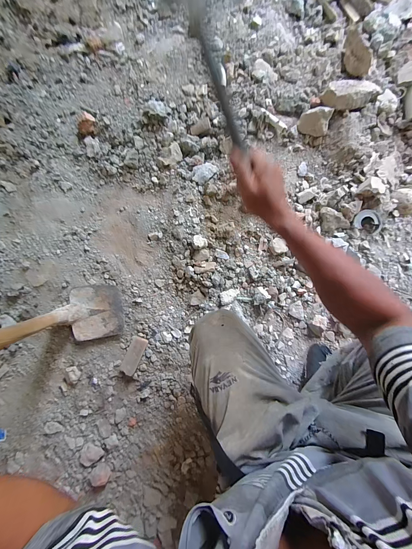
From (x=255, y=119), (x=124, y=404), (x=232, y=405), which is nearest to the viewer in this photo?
(x=232, y=405)

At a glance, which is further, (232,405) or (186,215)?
(186,215)

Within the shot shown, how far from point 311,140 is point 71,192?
2.600ft

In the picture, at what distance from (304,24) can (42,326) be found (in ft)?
3.951

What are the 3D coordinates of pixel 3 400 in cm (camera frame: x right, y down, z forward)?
(-67.5, 41.9, 74.5)

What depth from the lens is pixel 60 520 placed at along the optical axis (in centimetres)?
24.6

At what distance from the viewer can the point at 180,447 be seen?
2.390ft

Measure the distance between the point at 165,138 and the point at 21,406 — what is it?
3.274 ft

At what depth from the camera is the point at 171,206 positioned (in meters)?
0.712

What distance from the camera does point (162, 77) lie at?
2.369ft

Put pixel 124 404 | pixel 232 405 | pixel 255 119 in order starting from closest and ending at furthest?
pixel 232 405 < pixel 255 119 < pixel 124 404

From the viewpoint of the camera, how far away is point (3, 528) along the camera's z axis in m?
0.234

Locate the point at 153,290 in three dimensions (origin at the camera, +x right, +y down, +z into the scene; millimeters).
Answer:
(-170, 52, 729)

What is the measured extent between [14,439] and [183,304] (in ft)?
2.358

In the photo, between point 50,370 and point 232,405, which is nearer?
point 232,405

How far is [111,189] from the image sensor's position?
741 mm

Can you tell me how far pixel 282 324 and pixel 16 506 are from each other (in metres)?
0.667

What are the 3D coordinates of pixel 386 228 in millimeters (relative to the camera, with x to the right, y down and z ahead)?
(579, -146, 716)

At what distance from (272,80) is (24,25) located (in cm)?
88.1

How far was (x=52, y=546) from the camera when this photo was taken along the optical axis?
23.1cm

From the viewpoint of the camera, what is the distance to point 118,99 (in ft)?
2.442

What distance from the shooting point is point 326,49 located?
710 millimetres

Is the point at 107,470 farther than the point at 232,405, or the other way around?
the point at 107,470
